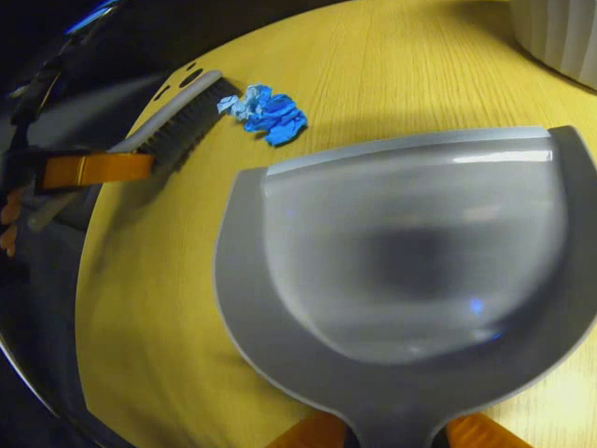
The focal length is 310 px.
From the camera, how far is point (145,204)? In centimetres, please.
31.3 cm
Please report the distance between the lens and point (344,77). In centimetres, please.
23.9 cm
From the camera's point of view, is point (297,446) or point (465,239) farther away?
Point (465,239)
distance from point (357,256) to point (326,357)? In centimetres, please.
6.3 cm
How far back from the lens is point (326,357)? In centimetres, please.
13.9 cm
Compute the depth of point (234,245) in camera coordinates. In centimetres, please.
17.5 cm
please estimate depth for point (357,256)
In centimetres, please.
15.8 cm
